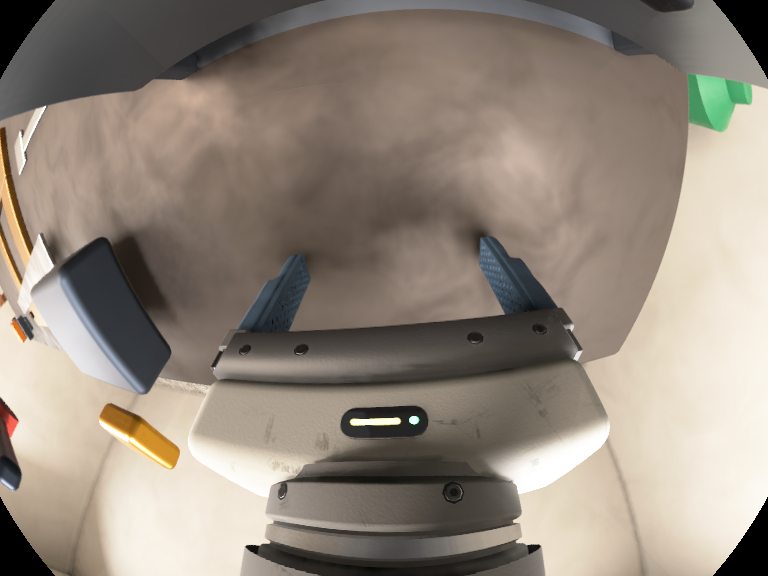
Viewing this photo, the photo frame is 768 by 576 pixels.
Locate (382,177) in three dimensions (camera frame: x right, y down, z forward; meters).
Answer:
(-0.001, -0.062, 0.140)

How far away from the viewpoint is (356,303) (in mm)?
191

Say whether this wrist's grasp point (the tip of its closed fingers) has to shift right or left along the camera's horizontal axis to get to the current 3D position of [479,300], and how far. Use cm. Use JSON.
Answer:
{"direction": "right", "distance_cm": 6.6}

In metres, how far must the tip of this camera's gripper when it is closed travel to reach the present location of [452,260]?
0.041

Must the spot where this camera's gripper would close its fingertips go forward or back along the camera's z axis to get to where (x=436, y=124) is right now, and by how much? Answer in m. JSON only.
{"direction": "back", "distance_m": 0.042}

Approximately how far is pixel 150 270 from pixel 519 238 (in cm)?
30.8

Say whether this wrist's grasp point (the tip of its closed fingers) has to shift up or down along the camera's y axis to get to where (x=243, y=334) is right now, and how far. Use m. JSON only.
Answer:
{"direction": "down", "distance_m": 0.035}

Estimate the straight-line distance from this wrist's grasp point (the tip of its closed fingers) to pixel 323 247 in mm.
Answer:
45

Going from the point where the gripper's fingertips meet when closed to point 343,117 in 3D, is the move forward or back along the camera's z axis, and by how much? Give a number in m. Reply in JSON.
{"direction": "back", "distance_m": 0.043}

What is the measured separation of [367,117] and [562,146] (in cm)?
11.9

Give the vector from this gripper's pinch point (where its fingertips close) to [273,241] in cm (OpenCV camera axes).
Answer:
(-7.9, -1.2, 0.0)

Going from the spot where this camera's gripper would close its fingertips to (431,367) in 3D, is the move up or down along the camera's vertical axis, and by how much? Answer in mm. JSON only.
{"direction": "down", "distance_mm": 39}

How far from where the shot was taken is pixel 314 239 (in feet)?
0.532

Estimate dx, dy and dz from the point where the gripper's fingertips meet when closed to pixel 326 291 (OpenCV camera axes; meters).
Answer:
(-0.046, 0.021, 0.023)

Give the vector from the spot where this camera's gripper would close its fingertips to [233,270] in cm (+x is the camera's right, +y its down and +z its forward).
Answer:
(-11.9, 0.5, 1.3)

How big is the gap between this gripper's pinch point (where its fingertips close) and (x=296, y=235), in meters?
0.063

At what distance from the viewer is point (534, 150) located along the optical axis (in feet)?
0.407

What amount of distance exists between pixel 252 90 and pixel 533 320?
0.175 meters

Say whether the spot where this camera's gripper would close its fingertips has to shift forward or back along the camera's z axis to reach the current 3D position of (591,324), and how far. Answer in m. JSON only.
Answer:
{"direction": "forward", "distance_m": 0.040}

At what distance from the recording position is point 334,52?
98mm
